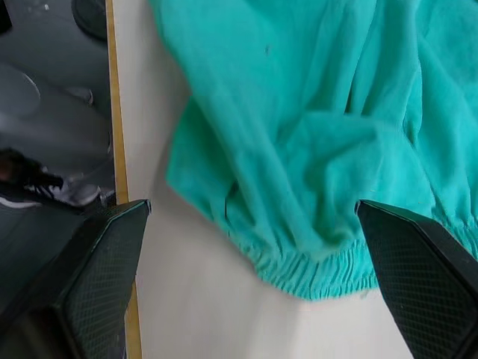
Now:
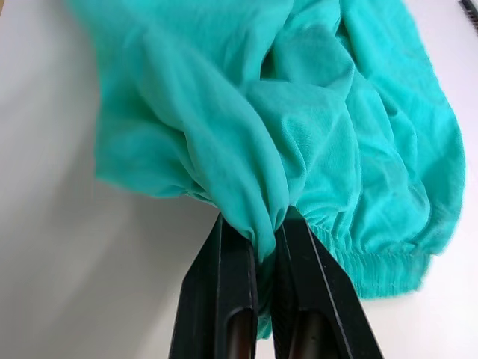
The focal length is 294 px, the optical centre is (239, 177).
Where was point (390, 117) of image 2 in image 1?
out of view
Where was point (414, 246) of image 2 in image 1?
out of view
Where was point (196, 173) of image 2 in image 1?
moved
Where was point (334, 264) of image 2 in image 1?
on the gripper
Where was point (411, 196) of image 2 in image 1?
out of view
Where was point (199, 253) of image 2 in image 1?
on the gripper
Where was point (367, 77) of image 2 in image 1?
out of view
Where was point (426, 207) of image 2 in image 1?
out of view
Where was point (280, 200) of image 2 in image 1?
moved
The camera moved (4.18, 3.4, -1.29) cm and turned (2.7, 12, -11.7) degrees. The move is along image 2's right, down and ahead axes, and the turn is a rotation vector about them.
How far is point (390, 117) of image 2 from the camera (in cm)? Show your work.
Same point in image 1: out of view, so can't triangulate
Estimated depth ~ 20.2 cm
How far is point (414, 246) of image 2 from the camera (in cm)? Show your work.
Same point in image 1: out of view, so can't triangulate
Estimated depth ~ 16.8 cm
